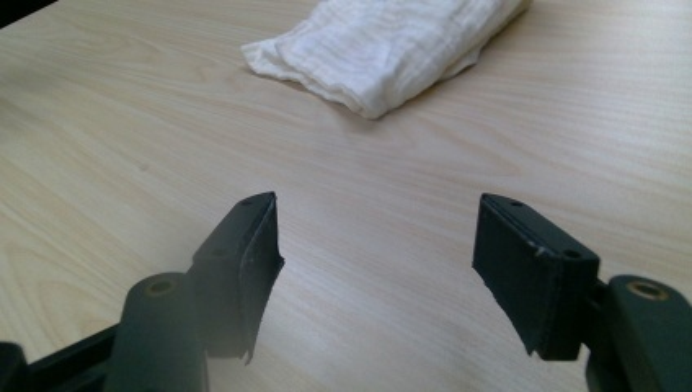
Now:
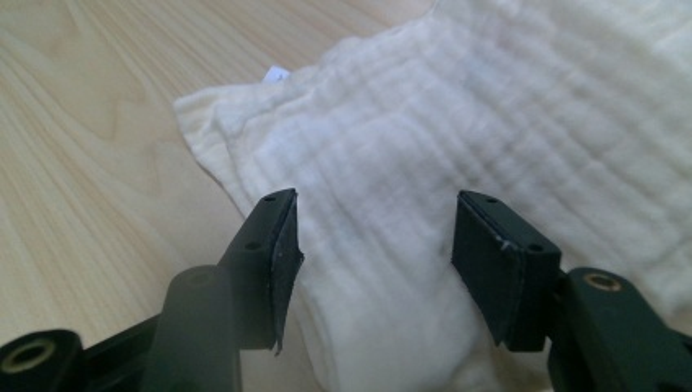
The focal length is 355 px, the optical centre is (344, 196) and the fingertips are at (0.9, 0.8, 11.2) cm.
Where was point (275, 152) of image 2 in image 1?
[301, 49]
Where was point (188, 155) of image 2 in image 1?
[252, 75]
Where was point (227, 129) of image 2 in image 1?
[271, 53]
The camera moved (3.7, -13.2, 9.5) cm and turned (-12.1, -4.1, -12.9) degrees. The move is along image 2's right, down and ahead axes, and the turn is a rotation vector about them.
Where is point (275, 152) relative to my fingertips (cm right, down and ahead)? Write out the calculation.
Match in image 1: (301, 49)
Lens distortion: small
Without the rotation = (301, 49) rotated by (12.1, 4.1, 12.9) degrees = (370, -52)
Disparity in y = -52 − 152 = -204 px
Pixels from centre = -52 − 196 = -248 px
Depth = (focal length × move down − pixels from centre × move ahead) ÷ disparity = (355 × (-13.2) − (-248) × 9.5) ÷ (-204) = (-4686 − (-2356)) ÷ (-204) = -2330 ÷ (-204) = 11.4 cm
Right of the camera = (x − centre x) × depth ÷ focal length = (275 − 344) × 11.4 ÷ 355 = -2.2 cm
Down from the camera = (y − centre y) × depth ÷ focal length = (152 − 196) × 11.4 ÷ 355 = -1.4 cm
From the fingertips = (right, down, depth) − fingertips = (-2.2, -1.4, 11.4) − (0.9, 0.8, 11.2) = (-3.1, -2.2, 0.2) cm
Between the fingers? no
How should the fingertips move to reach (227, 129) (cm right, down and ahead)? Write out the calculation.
Match in image 1: (271, 53)
Lens distortion: small
Without the rotation = (271, 53) rotated by (12.1, 4.1, 12.9) degrees = (336, -53)
Disparity in y = -53 − 129 = -182 px
Pixels from centre = -53 − 196 = -249 px
Depth = (focal length × move down − pixels from centre × move ahead) ÷ disparity = (355 × (-13.2) − (-249) × 9.5) ÷ (-182) = (-4686 − (-2365.5)) ÷ (-182) = -2320.5 ÷ (-182) = 12.8 cm
Right of the camera = (x − centre x) × depth ÷ focal length = (227 − 344) × 12.8 ÷ 355 = -4.2 cm
Down from the camera = (y − centre y) × depth ÷ focal length = (129 − 196) × 12.8 ÷ 355 = -2.4 cm
From the fingertips = (right, down, depth) − fingertips = (-4.2, -2.4, 12.8) − (0.9, 0.8, 11.2) = (-5.1, -3.2, 1.6) cm
Between the fingers? no
